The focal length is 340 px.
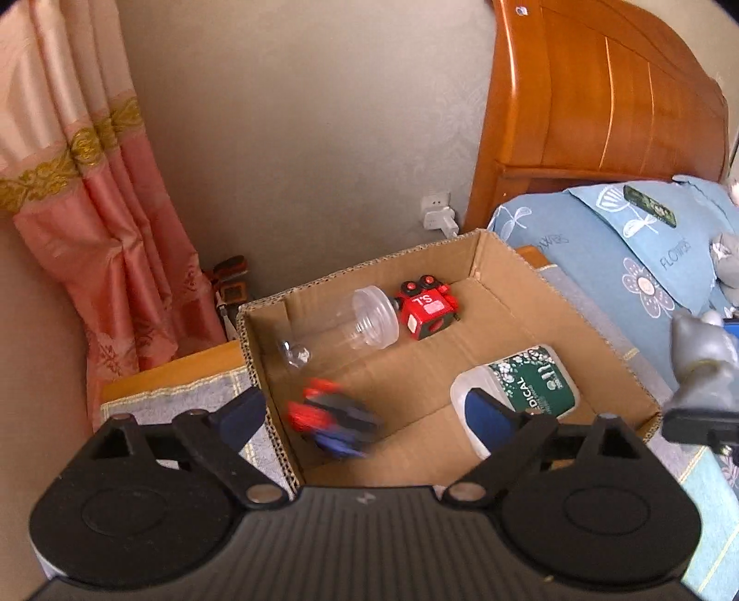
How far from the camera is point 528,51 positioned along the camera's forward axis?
491 mm

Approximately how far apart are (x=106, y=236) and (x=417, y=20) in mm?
714

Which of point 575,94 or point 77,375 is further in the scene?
point 575,94

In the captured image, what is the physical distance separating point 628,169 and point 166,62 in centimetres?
121.8

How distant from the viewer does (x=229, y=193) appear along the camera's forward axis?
0.703 metres

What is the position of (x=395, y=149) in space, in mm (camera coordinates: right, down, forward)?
(69, -385, 759)

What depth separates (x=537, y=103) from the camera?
1.836ft

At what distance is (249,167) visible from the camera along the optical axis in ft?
2.214

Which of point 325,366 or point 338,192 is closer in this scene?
point 325,366

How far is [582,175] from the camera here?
699mm

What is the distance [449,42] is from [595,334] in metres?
0.713

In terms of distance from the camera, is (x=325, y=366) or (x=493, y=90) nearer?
(x=325, y=366)

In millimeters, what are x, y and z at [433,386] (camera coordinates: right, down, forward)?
(56, 62, 276)

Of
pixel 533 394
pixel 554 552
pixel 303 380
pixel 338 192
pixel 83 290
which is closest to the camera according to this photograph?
pixel 554 552

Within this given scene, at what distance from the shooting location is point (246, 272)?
2.671 ft

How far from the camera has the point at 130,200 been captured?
398 mm

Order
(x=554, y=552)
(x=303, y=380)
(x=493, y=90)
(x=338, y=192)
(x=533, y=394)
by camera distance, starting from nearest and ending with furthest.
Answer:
1. (x=554, y=552)
2. (x=533, y=394)
3. (x=303, y=380)
4. (x=493, y=90)
5. (x=338, y=192)

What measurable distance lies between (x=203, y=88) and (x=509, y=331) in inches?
26.57

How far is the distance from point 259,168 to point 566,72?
0.732m

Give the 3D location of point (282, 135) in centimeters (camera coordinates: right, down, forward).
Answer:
(-17.8, -37.2, 65.1)

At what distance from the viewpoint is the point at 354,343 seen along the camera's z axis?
11.92 inches

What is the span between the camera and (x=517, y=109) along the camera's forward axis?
1.837 feet

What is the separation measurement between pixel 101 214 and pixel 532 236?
0.743 meters
